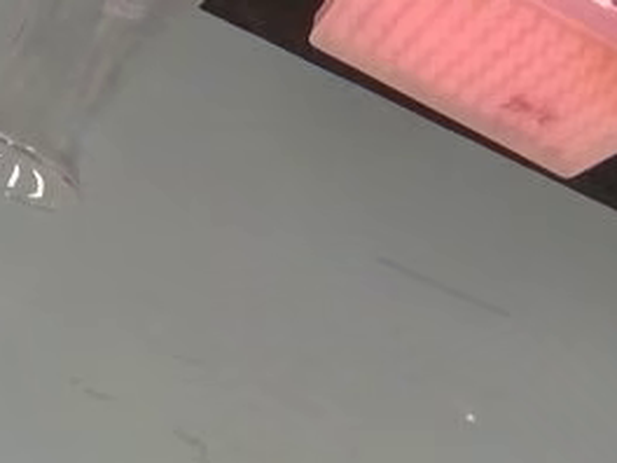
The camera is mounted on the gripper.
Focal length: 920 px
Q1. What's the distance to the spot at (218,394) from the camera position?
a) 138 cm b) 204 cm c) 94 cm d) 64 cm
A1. d

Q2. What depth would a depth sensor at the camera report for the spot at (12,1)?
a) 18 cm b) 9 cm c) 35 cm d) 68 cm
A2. d

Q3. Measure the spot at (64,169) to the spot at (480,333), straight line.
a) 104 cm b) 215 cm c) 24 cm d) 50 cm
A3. d

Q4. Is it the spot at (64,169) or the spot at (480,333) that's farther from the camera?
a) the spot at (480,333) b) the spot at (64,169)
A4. a

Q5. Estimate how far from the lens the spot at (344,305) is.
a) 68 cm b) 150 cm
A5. a

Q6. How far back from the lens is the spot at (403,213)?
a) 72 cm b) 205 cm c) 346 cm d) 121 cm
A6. a

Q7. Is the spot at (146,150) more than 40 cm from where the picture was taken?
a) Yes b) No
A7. a

